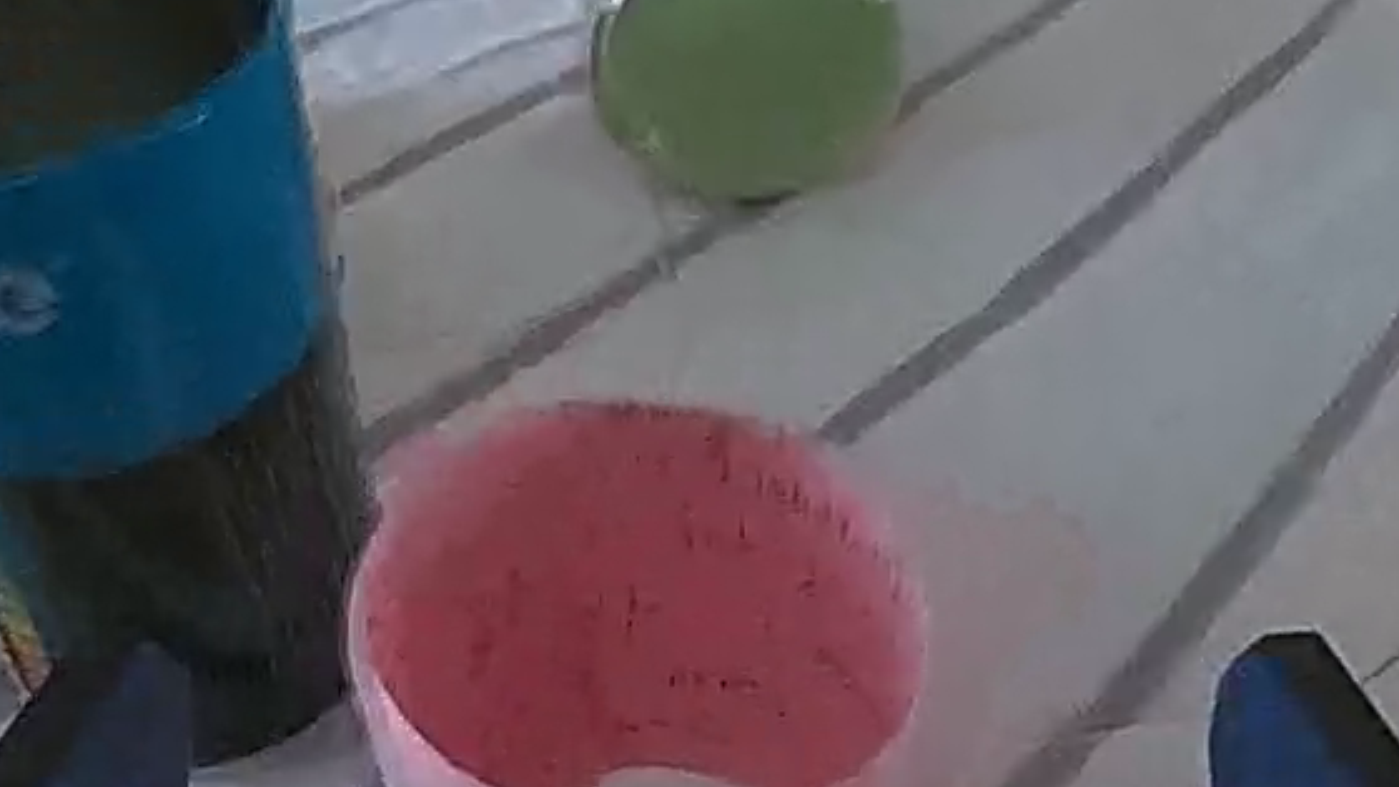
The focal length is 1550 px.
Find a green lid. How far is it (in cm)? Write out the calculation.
Pixel: (753, 41)
Endpoints: (595, 79), (897, 48)
Size in pixels = √((897 - 595)² + (79 - 48)²) = 304 px
Physical size ≈ 6.1 cm
Depth = focal length · physical size / size in pixels = 1550 · 6.1 / 304 = 31.1 cm
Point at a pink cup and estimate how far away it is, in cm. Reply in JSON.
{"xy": [643, 640], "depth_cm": 19.2}
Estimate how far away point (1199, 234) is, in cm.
31.7
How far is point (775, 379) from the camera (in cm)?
28.1
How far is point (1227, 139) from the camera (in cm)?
34.7
